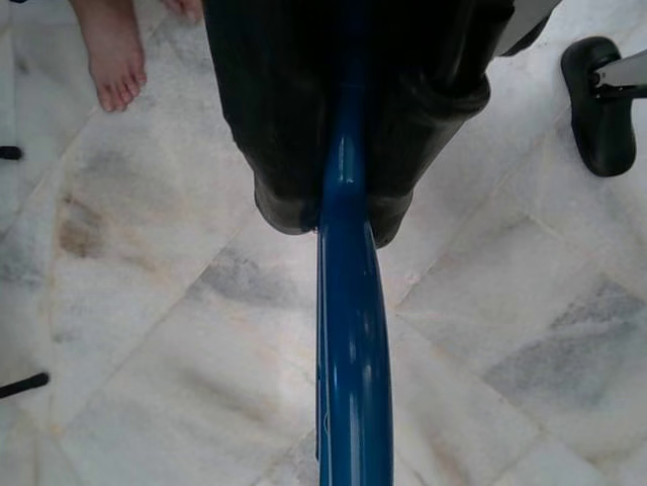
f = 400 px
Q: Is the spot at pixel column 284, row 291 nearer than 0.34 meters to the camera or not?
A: No.
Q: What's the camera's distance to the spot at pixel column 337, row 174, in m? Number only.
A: 0.065
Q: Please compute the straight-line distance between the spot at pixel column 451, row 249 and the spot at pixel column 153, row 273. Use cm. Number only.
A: 46.3
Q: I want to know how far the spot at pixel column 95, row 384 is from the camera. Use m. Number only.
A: 0.680
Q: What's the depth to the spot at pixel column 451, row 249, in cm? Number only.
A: 57.7
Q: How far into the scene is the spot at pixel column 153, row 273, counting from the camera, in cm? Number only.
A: 65.0
